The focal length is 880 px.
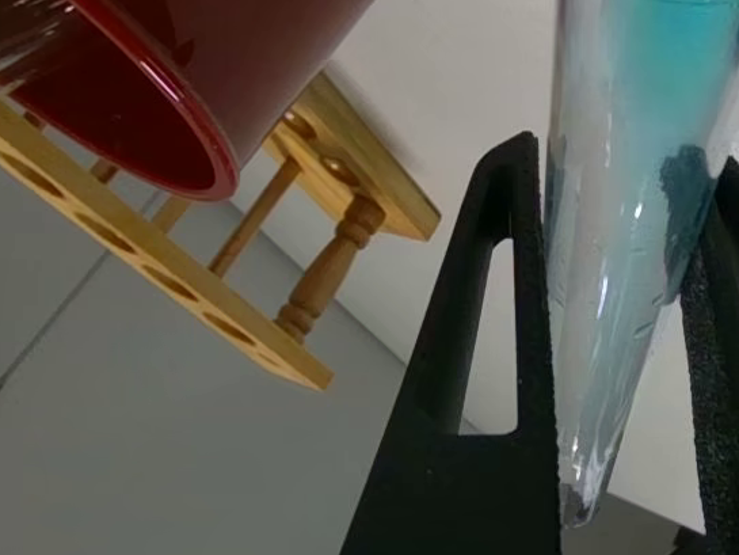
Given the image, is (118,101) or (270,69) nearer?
(270,69)

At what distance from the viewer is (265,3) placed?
0.132 m

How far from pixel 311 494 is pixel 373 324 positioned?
0.132 metres

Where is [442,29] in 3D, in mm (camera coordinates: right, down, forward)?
(21, -71, 245)

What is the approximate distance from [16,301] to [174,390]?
0.115 m

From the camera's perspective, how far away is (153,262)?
29.8cm

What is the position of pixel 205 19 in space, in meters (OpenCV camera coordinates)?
(-0.022, -0.036, 0.124)

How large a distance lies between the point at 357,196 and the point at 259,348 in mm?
75

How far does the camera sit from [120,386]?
1.827 ft

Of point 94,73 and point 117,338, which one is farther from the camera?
point 117,338

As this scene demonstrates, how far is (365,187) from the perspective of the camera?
0.355m

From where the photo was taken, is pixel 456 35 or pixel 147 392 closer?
pixel 456 35

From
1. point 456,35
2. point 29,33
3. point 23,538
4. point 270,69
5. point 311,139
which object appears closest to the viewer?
point 270,69

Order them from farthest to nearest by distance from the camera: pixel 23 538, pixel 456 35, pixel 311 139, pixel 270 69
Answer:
pixel 23 538 > pixel 311 139 > pixel 456 35 > pixel 270 69

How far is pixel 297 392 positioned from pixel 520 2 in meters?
0.465

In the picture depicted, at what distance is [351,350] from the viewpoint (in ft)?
2.199

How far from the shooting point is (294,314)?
1.144 feet

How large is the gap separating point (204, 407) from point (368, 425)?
146 mm

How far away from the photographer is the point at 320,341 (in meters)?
0.649

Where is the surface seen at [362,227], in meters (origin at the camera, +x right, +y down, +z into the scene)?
(-0.001, -0.021, 0.365)

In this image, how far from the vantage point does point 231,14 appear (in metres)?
0.127

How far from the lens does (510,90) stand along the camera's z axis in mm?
252

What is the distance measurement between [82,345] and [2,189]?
0.101 meters
